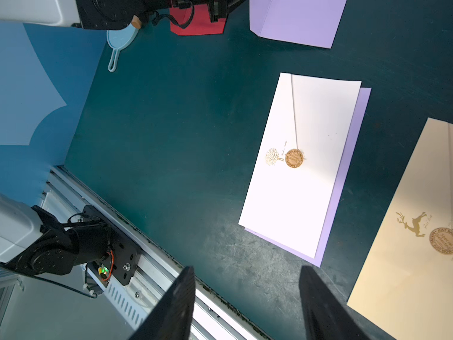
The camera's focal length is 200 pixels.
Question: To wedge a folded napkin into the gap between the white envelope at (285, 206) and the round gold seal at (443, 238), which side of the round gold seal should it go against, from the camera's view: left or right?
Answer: Left

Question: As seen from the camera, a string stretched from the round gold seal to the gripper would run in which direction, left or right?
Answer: Left

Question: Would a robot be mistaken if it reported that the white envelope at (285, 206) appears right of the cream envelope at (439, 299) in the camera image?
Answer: Yes

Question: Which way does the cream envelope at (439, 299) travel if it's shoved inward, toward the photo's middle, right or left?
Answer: Left

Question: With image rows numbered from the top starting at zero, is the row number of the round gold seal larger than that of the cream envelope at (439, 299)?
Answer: No

